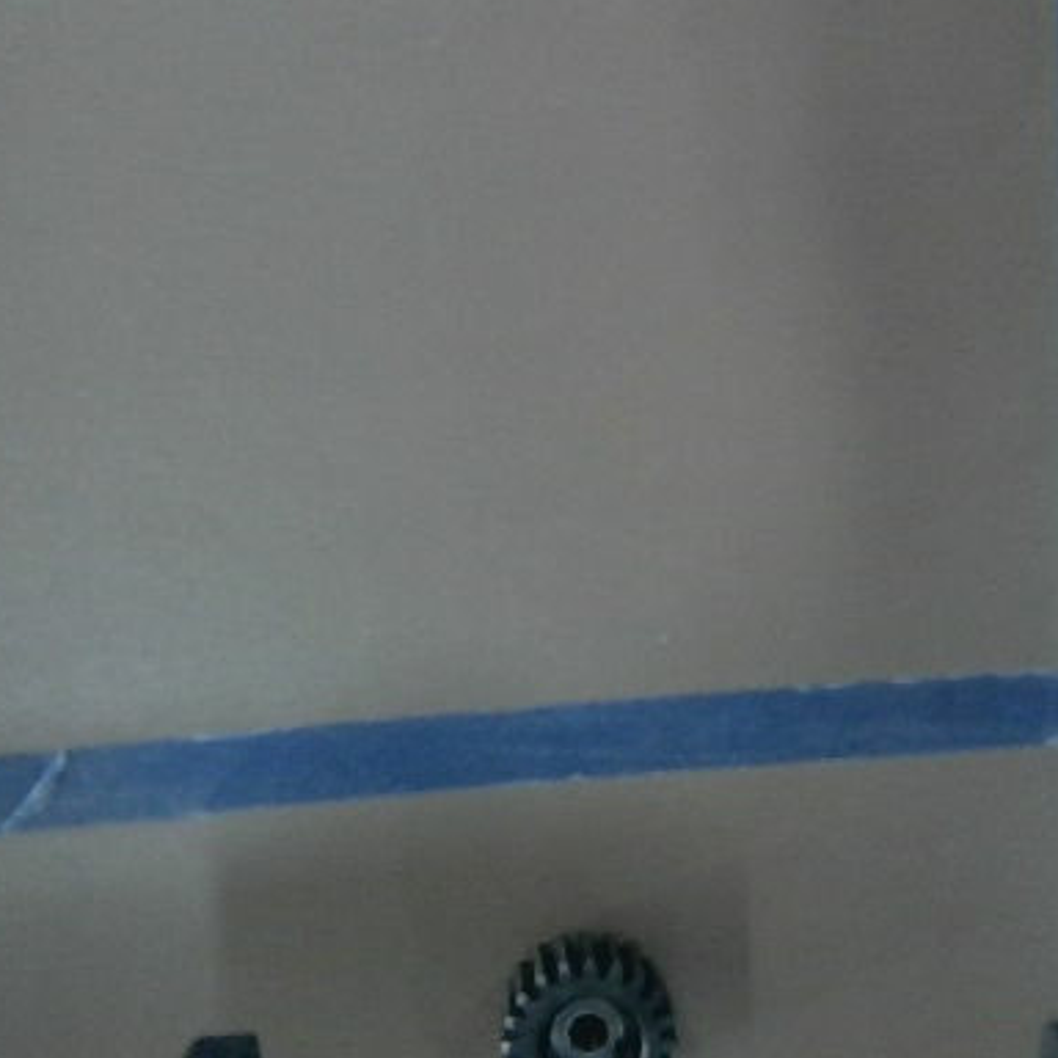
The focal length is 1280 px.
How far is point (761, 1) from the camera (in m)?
0.158
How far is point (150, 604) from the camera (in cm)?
16.2
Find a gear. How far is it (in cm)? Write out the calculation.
Pixel: (593, 1020)
Opposite edges: (508, 1016), (677, 1042)
Size in pixels = √((677 − 508)² + (1042 − 1016)²) = 171 px
Real size ≈ 2.2 cm
Distance from the camera = focal length × real size / size in pixels = 1280 × 2.2 / 171 = 16.5 cm
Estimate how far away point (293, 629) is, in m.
0.163
